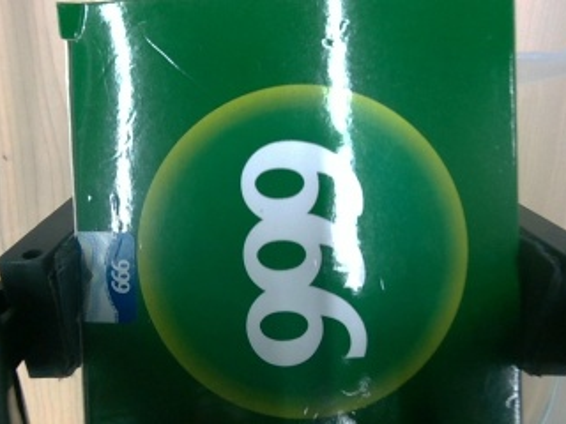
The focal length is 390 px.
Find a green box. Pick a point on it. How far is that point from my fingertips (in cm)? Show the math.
Where the fingertips would meet: pixel (275, 195), depth ≈ 10.8 cm
Green box: pixel (292, 126), depth ≈ 7.2 cm
Ahead = object depth - fingertip depth = 7.2 - 10.8 = -3.6 cm
Right of the fingertips ≈ 0.2 cm
Down from the fingertips ≈ -1.1 cm
Total distance = √(ahead² + right² + down²) = √((-3.6)² + 0.2² + (-1.1)²) = 3.8 cm
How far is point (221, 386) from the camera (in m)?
0.075
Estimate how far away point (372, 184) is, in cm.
7.2
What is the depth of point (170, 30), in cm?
7.1
